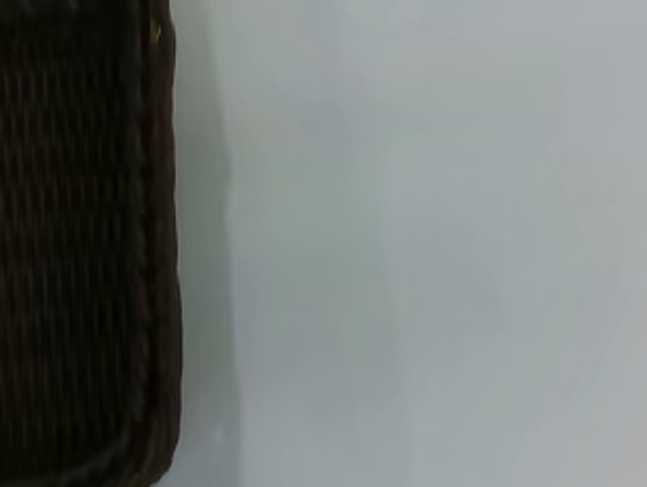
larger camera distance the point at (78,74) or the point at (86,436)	The point at (78,74)
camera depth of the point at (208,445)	509 millimetres
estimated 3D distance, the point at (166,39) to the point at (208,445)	159 millimetres
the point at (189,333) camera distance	531 millimetres
